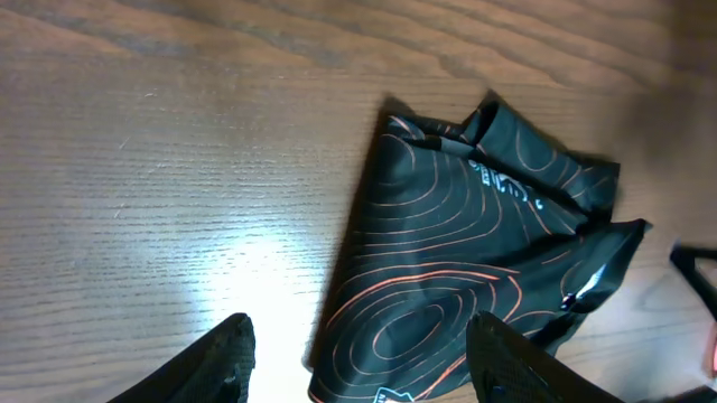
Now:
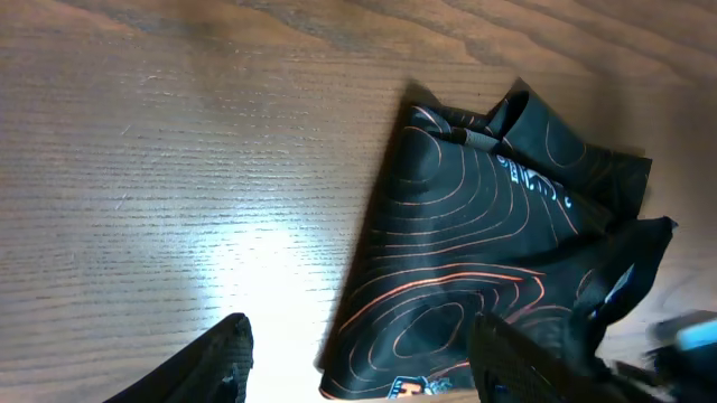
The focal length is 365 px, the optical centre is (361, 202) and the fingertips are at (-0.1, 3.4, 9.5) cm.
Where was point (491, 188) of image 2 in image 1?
[463, 190]
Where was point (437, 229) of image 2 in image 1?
[413, 228]
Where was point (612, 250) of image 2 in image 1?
[584, 250]
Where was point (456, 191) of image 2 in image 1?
[430, 193]
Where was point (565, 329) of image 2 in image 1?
[541, 327]
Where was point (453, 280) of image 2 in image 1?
[430, 278]
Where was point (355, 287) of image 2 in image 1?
[338, 286]
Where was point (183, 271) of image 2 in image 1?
[178, 276]
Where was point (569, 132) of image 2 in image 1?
[538, 139]
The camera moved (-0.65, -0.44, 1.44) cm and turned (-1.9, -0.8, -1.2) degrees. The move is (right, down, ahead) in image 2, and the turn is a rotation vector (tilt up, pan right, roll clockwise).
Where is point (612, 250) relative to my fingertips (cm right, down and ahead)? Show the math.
Match in image 1: (584, 250)
Lens distortion: small
With the camera's turn undone = (584, 250) rotated by (1.9, 0.8, 1.2) degrees = (589, 243)
Disparity in x = 589 − 612 = -23 px
Pixels from centre = 589 − 361 = 228 px
Depth = (focal length × move right − pixels from centre × move ahead) ÷ disparity = (365 × (-0.65) − 228 × 1.44) ÷ (-23) = (-237.25 − 328.32) ÷ (-23) = -565.57 ÷ (-23) = 24.6 cm
Right of the camera ≈ 17.1 cm
Down from the camera ≈ 3.3 cm
Offset = (right, down, depth) − fingertips = (17.1, 3.3, 24.6) − (-0.1, 3.4, 9.5) = (17.2, -0.1, 15.1) cm
Would the fingertips close on that exact spot? no
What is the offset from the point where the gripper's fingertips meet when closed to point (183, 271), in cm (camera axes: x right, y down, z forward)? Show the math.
Match in image 1: (178, 276)
Lens distortion: small
With the camera's turn undone = (178, 276) rotated by (1.9, 0.8, 1.2) degrees = (184, 259)
Disparity in y = 259 − 271 = -12 px
Pixels from centre = 259 − 202 = 57 px
Depth = (focal length × move down − pixels from centre × move ahead) ÷ disparity = (365 × (-0.44) − 57 × 1.44) ÷ (-12) = (-160.6 − 82.08) ÷ (-12) = -242.68 ÷ (-12) = 20.2 cm
Right of the camera = (x − centre x) × depth ÷ focal length = (183 − 361) × 20.2 ÷ 365 = -9.9 cm
Down from the camera = (y − centre y) × depth ÷ focal length = (271 − 202) × 20.2 ÷ 365 = 3.8 cm
Offset = (right, down, depth) − fingertips = (-9.9, 3.8, 20.2) − (-0.1, 3.4, 9.5) = (-9.8, 0.4, 10.7) cm
Would the fingertips close on that exact spot? no
